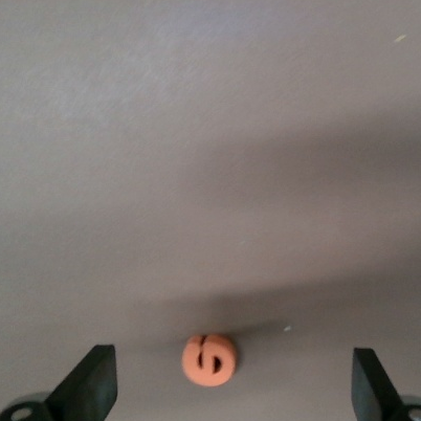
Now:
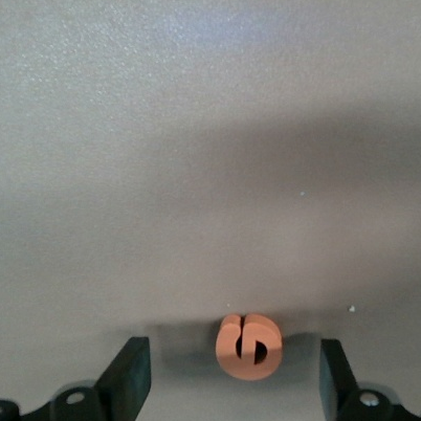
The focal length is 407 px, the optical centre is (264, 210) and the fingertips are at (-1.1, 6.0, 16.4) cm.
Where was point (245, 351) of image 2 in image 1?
[205, 364]
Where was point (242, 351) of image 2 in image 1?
[203, 363]
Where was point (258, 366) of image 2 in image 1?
[216, 374]
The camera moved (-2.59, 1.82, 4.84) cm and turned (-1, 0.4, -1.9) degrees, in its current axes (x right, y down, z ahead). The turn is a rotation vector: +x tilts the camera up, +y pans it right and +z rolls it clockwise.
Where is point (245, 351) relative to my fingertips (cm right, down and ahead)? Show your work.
In image 1: (205, 364)
Lens distortion: small
With the camera's turn undone = (205, 364) rotated by (1, -0.4, 1.9) degrees = (198, 354)
Shift in x = 198 - 245 = -47 px
Pixels from centre = 198 - 264 = -66 px
Depth = (focal length * move right - pixels from centre * move ahead) / shift = (407 * (-2.59) - (-66) * 4.84) / (-47) = (-1054.13 - (-319.44)) / (-47) = -734.69 / (-47) = 15.6 cm
Right of the camera = (x - centre x) * depth / focal length = (245 - 264) * 15.6 / 407 = -0.7 cm
Down from the camera = (y - centre y) * depth / focal length = (351 - 210) * 15.6 / 407 = 5.4 cm
From the fingertips = (right, down, depth) - fingertips = (-0.7, 5.4, 15.6) - (-1.1, 6.0, 16.4) = (0.4, -0.6, -0.8) cm
Would the fingertips close on that exact spot? yes
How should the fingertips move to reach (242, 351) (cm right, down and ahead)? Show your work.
In image 1: (203, 363)
Lens distortion: small
With the camera's turn undone = (203, 363) rotated by (1, -0.4, 1.9) degrees = (196, 353)
Shift in x = 196 - 242 = -46 px
Pixels from centre = 196 - 264 = -68 px
Depth = (focal length * move right - pixels from centre * move ahead) / shift = (407 * (-2.59) - (-68) * 4.84) / (-46) = (-1054.13 - (-329.12)) / (-46) = -725.01 / (-46) = 15.8 cm
Right of the camera = (x - centre x) * depth / focal length = (242 - 264) * 15.8 / 407 = -0.9 cm
Down from the camera = (y - centre y) * depth / focal length = (351 - 210) * 15.8 / 407 = 5.5 cm
From the fingertips = (right, down, depth) - fingertips = (-0.9, 5.5, 15.8) - (-1.1, 6.0, 16.4) = (0.2, -0.5, -0.6) cm
Would the fingertips close on that exact spot? yes
